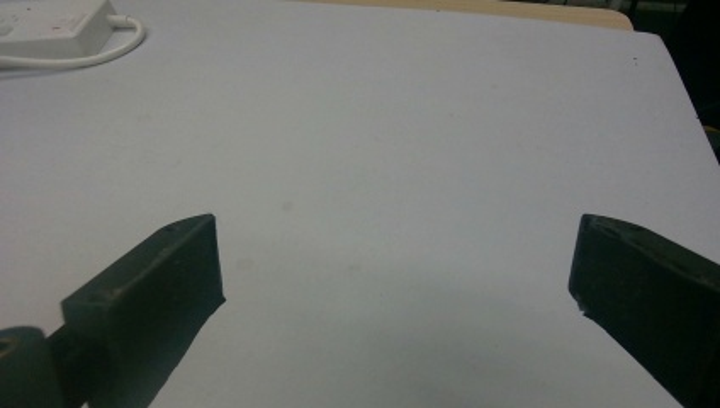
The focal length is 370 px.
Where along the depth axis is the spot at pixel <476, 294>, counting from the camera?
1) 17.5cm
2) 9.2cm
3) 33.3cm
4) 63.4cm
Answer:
1) 17.5cm
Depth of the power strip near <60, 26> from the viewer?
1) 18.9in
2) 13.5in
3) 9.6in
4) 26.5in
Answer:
2) 13.5in
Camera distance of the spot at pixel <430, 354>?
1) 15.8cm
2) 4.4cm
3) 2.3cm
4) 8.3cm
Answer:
1) 15.8cm
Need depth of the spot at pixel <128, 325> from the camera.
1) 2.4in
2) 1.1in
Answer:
1) 2.4in
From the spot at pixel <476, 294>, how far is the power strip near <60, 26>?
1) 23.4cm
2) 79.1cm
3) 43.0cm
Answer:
3) 43.0cm
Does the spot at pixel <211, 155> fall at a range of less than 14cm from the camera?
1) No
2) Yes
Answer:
1) No
